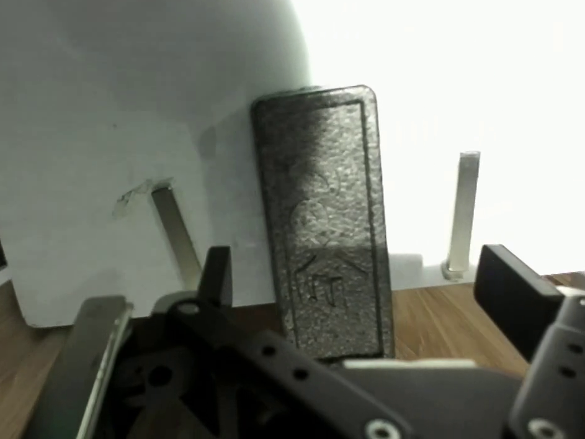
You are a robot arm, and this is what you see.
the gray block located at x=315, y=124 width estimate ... 5.1 cm
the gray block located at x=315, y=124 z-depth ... 19.4 cm
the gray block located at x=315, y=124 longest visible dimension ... 12.2 cm
